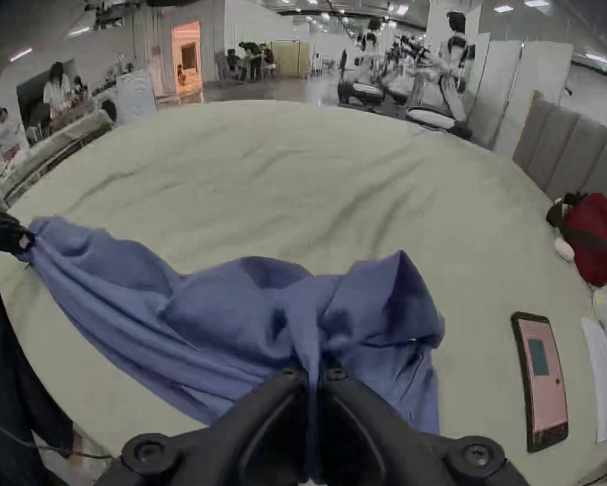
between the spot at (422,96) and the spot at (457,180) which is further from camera The spot at (422,96).
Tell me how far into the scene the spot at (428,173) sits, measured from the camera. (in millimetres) 429 mm.
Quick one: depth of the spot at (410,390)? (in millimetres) 124 mm.
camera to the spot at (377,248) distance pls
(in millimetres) 259 mm.
